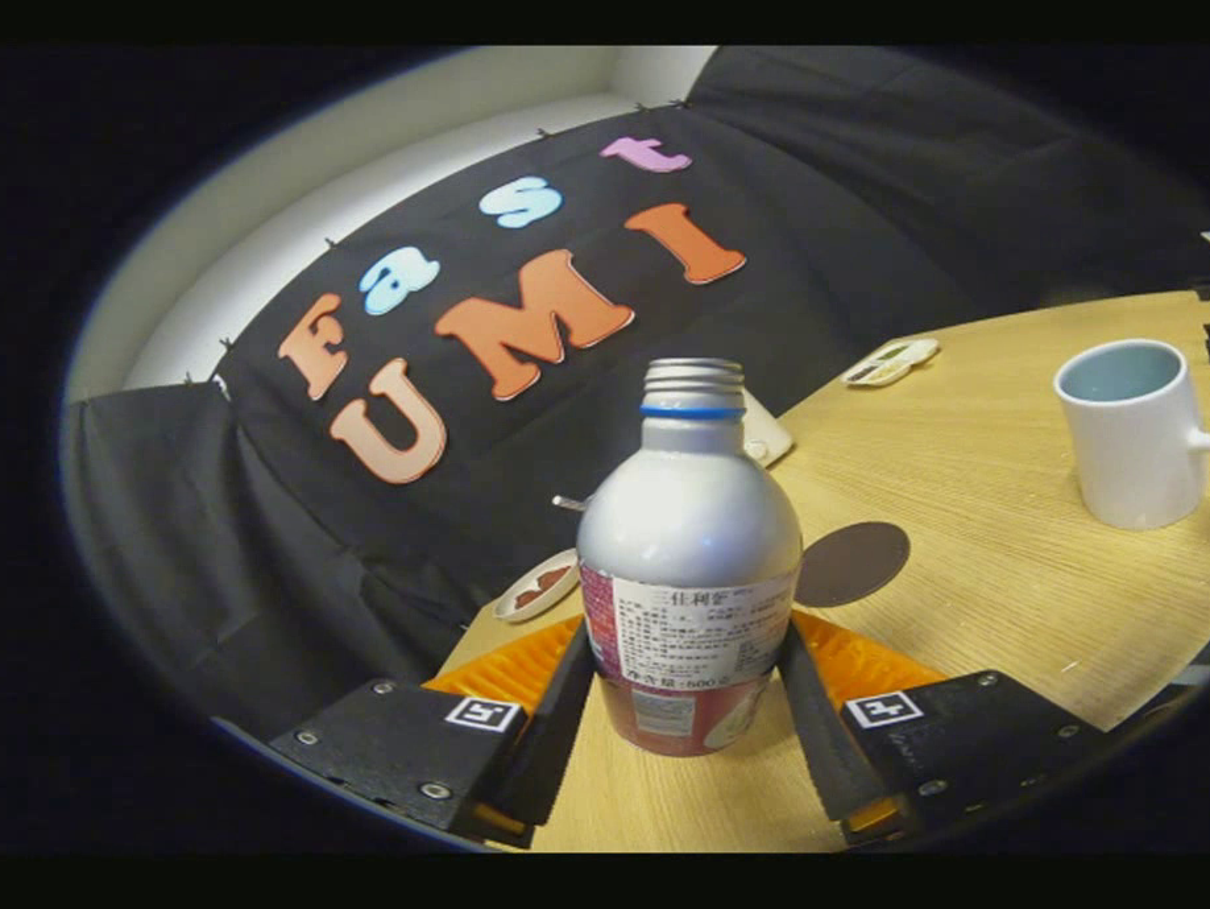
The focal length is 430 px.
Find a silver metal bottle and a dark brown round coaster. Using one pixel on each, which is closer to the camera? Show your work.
Silver metal bottle: pixel (686, 556), depth: about 9.7 cm
Dark brown round coaster: pixel (854, 564), depth: about 26.9 cm
Depths: 9.7 < 26.9
Answer: silver metal bottle
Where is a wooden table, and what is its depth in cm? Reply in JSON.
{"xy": [1005, 596], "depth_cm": 15.1}
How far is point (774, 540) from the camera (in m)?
0.104
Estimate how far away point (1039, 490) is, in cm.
18.5
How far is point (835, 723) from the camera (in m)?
0.069
